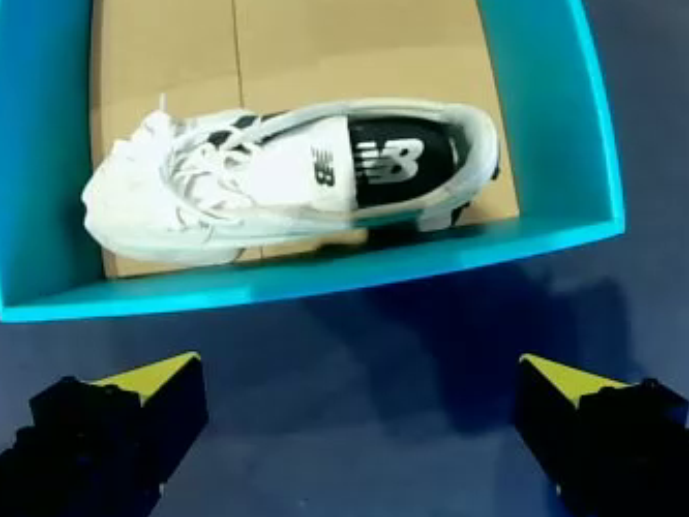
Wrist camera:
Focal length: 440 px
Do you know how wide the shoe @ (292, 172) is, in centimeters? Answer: The shoe @ (292, 172): about 7.4 centimeters.
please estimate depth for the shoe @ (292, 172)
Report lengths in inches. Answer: Estimated at 9.4 inches.
